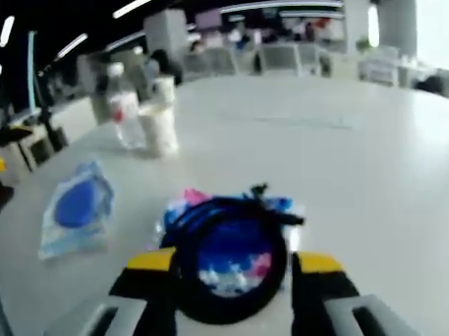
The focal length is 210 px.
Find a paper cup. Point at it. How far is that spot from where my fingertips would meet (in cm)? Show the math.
Where the fingertips would meet: pixel (248, 246), depth ≈ 12.8 cm
Paper cup: pixel (155, 116), depth ≈ 31.0 cm
Ahead = object depth - fingertip depth = 31.0 - 12.8 = 18.2 cm
Right of the fingertips ≈ -13.0 cm
Down from the fingertips ≈ -12.6 cm
Straight-line distance = √(ahead² + right² + down²) = √(18.2² + (-13.0)² + (-12.6)²) = 25.7 cm
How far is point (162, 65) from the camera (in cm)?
282.5
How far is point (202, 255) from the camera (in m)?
0.166
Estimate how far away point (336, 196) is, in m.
0.223
